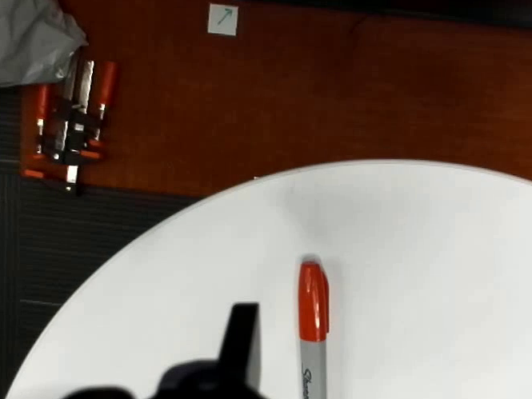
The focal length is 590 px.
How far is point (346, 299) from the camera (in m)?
0.400
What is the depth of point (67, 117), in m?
1.064
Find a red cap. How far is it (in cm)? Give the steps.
Location: (314, 288)
Opposite edges: (313, 261), (313, 341)
Size in pixels = 341 - 261 = 80 px
Physical size ~ 5.4 cm
Depth = focal length * physical size / size in pixels = 590 * 5.4 / 80 = 39.8 cm
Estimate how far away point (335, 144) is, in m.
1.097
